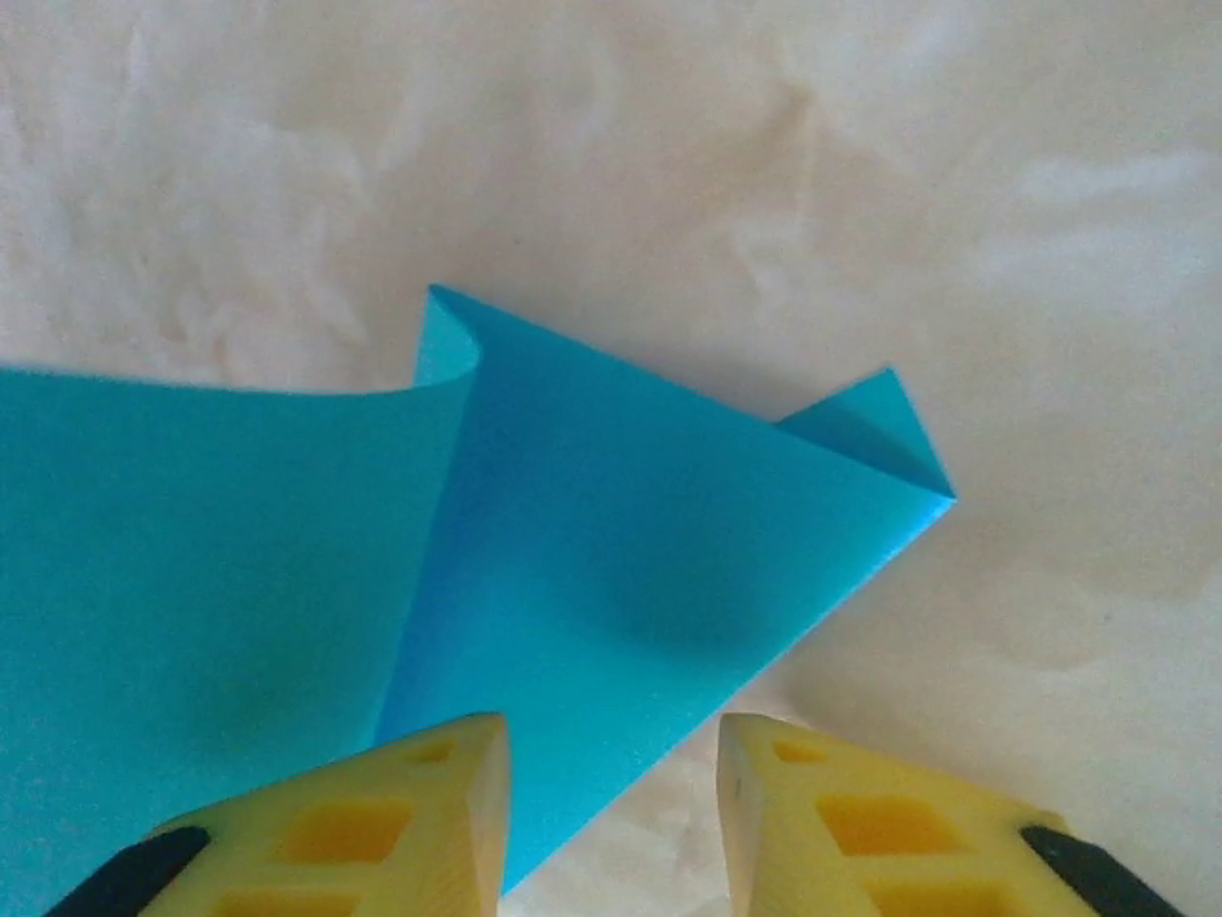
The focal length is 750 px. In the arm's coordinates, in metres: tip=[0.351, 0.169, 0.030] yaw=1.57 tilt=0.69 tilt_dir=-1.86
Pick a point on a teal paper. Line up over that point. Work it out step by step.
Teal paper: at (608, 543)
Spot straight below the gripper: (661, 714)
Offset right in the image ≈ -0.006 m
Offset up in the image ≈ 0.024 m
Image right, in the arm's axes = (cos(yaw), sin(yaw)) = (cos(1.57), sin(1.57)) = (0.001, 1.000)
Image up, in the arm's axes = (-sin(yaw), cos(yaw)) = (-1.000, 0.001)
Move = offset right × image right + offset up × image up = -0.006 × (0.001, 1.000) + 0.024 × (-1.000, 0.001) = (-0.024, -0.006) m
Goal = tip + move = (0.351, 0.169) + (-0.024, -0.006) = (0.327, 0.163) m
Distance to move = √((-0.024)² + (-0.006)²) = 0.025 m
Lined up before moving (within 0.02 m)? 0.025 ≥ 0.02, so no
